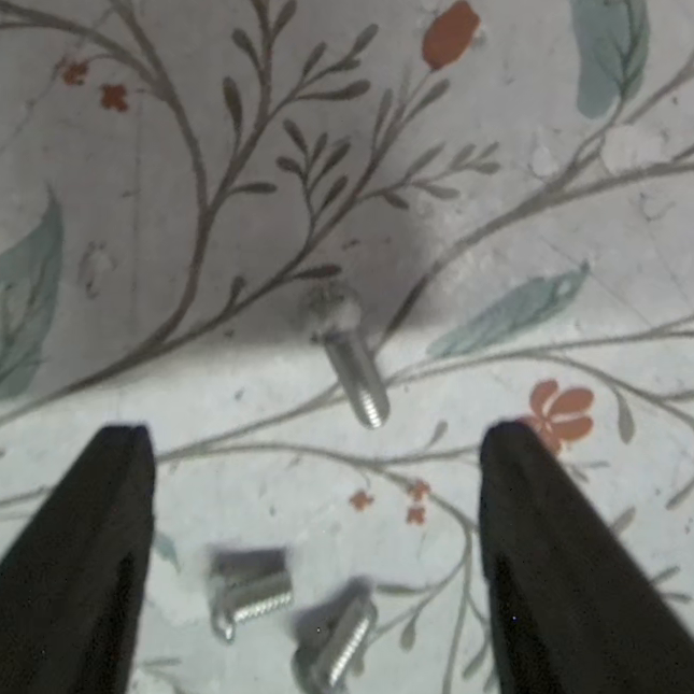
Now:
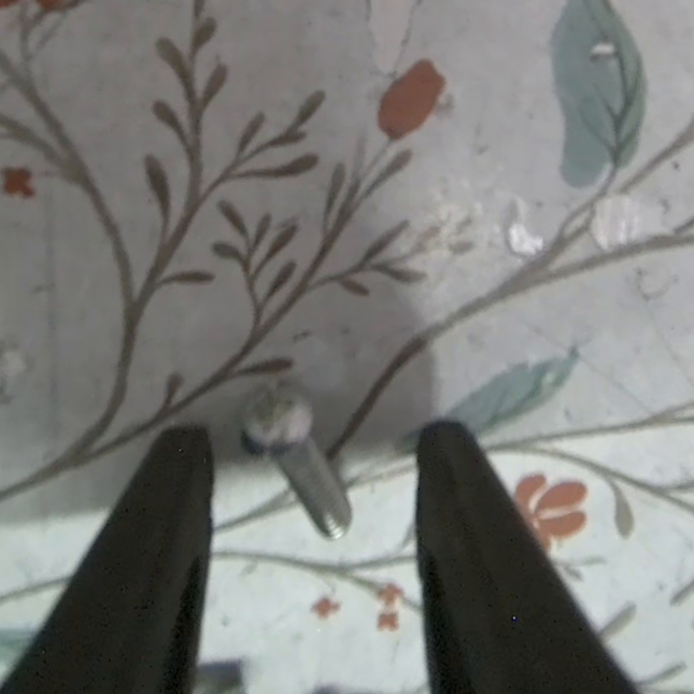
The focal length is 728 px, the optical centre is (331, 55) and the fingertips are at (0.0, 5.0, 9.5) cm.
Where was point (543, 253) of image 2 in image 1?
[560, 176]
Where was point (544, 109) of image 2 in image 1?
[563, 46]
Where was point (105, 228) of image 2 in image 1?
[187, 141]
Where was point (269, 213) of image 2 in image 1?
[326, 132]
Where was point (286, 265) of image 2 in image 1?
[339, 179]
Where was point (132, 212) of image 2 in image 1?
[210, 127]
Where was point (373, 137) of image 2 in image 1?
[417, 67]
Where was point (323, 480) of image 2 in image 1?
[365, 377]
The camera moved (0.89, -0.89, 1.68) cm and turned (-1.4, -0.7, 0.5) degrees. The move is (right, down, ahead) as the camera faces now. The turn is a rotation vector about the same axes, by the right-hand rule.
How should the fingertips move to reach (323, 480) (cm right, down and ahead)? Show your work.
In image 1: (365, 377)
Lens distortion: small
Corrected for the turn = (365, 377) rotated by (1.4, 0.7, -0.5) degrees = (376, 356)
Disparity in y = 356 - 480 = -124 px
Pixels from centre = 356 - 55 = 301 px
Depth = (focal length * move down - pixels from centre * move ahead) / disparity = (728 * (-0.89) - 301 * 1.68) / (-124) = (-647.92 - 505.68) / (-124) = -1153.6 / (-124) = 9.3 cm
Right of the camera ≈ -0.1 cm
Down from the camera ≈ 5.1 cm
From the fingertips = (right, down, depth) - fingertips = (-0.1, 5.1, 9.3) - (0.0, 5.0, 9.5) = (-0.1, 0.1, -0.2) cm
Would the fingertips close on that exact spot? yes
